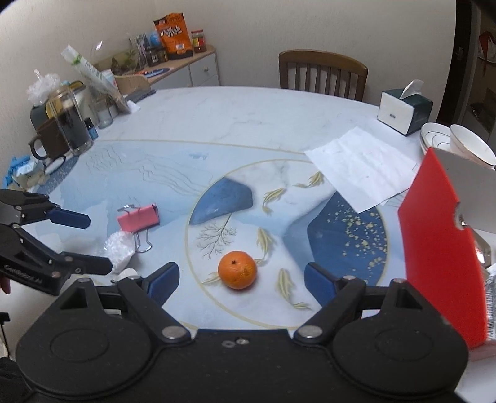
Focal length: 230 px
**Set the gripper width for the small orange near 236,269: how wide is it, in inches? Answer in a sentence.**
A gripper closing on the small orange near 236,269 needs an opening of about 1.4 in.

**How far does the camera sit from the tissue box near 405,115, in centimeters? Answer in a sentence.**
The tissue box near 405,115 sits 36.3 cm from the camera.

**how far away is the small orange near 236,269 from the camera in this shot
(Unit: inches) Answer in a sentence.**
In this image, the depth of the small orange near 236,269 is roughly 8.1 in.

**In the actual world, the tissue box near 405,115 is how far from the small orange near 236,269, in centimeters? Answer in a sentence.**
The vector from the tissue box near 405,115 to the small orange near 236,269 has a length of 45.6 cm.

